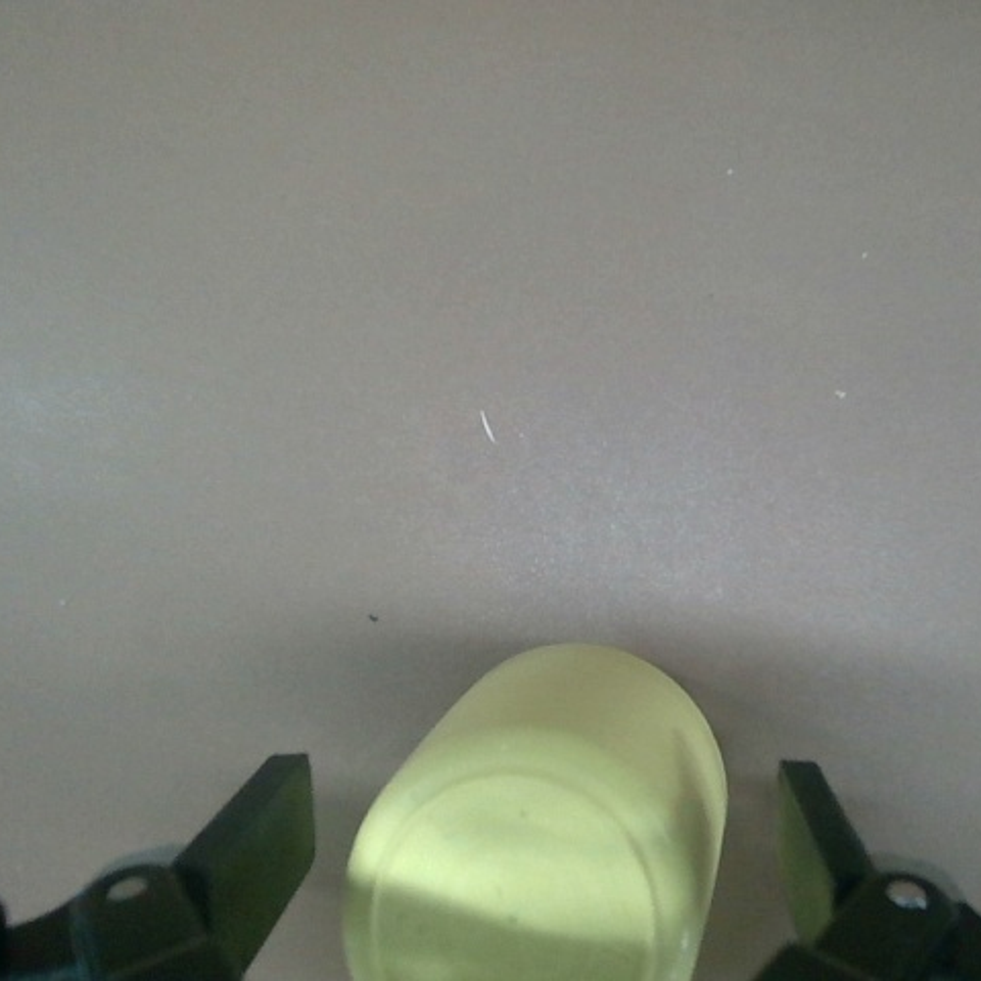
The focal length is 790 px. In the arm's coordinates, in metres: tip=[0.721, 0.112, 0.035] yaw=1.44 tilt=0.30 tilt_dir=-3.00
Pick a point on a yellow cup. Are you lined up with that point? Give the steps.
Yellow cup: pixel (542, 820)
Going straight down, the gripper lands at: (551, 781)
Error right in the image ≈ 0.006 m
Error up in the image ≈ 0.003 m
Image right, in the arm's axes = (cos(yaw), sin(yaw)) = (cos(1.44), sin(1.44)) = (0.130, 0.991)
Image up, in the arm's axes = (-sin(yaw), cos(yaw)) = (-0.991, 0.130)
Move = error right × image right + error up × image up = 0.006 × (0.130, 0.991) + 0.003 × (-0.991, 0.130) = (-0.002, 0.006) m
New position = tip + move = (0.721, 0.112) + (-0.002, 0.006) = (0.719, 0.118) m
Distance to move = √((-0.002)² + 0.006²) = 0.006 m
Lined up (within 0.02 m)? 0.006 < 0.02, so yes
